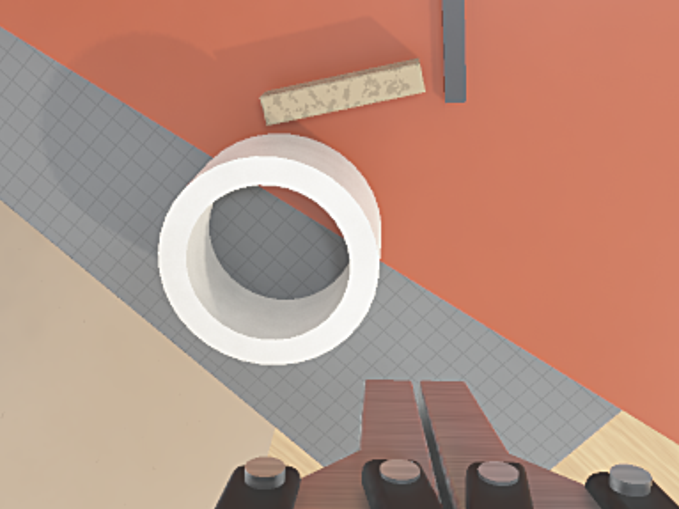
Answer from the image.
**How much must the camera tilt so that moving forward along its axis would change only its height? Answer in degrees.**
21

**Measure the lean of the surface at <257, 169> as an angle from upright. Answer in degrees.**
90

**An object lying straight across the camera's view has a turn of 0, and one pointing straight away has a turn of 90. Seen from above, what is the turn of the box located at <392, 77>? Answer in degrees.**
13

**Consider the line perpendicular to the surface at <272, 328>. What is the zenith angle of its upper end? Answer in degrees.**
90

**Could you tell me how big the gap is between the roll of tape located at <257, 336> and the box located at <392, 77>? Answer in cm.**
0.8

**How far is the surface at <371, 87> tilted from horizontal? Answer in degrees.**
0

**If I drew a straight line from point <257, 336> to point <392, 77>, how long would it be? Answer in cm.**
13.7

